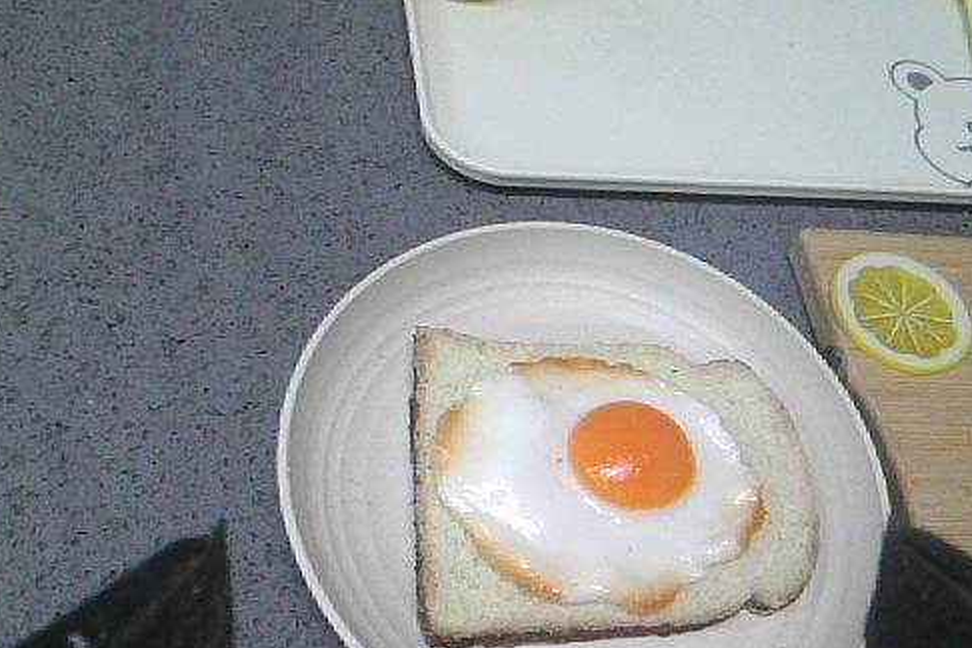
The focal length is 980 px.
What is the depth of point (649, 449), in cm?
31.4
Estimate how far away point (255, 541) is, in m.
0.299
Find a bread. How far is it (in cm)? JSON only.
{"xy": [469, 603], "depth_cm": 28.5}
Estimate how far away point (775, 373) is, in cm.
35.7
